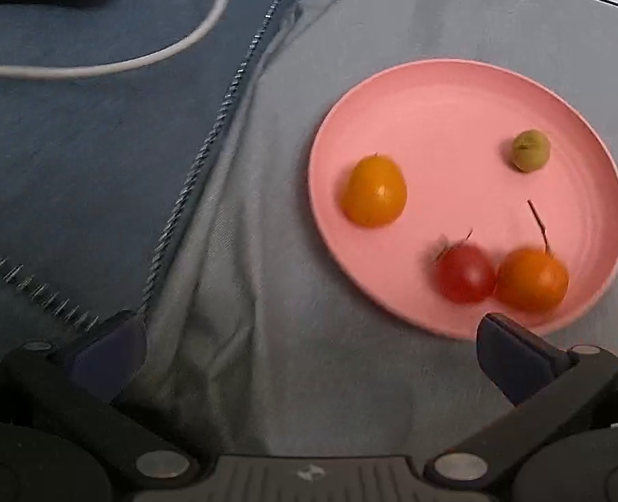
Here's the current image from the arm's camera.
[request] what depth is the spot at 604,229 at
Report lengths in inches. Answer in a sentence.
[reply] Looking through the camera, the spot at 604,229 is about 10.6 inches away.
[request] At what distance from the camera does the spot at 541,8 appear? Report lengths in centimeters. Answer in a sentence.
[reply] The spot at 541,8 has a depth from the camera of 38.3 centimeters.
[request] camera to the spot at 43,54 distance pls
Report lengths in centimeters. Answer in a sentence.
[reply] In camera coordinates, the spot at 43,54 has a depth of 16.7 centimeters.
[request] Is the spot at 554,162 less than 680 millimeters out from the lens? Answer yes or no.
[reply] Yes
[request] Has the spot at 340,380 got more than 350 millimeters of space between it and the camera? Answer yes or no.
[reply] No
